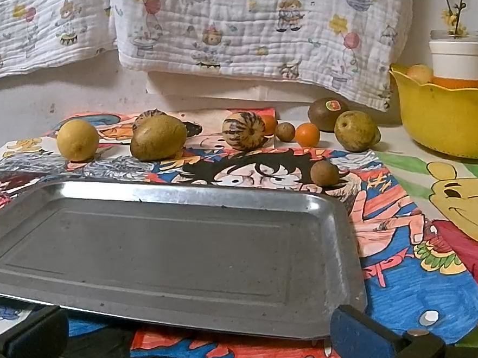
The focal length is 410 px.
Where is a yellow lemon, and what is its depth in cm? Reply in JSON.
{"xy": [77, 140], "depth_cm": 49.7}
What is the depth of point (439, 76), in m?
0.448
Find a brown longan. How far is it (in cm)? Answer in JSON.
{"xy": [325, 172], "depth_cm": 40.0}
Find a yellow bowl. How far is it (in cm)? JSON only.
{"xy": [461, 120], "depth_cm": 41.0}
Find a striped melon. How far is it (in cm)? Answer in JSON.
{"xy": [244, 130], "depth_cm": 49.8}
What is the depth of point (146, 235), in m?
0.336
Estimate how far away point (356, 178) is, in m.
0.410
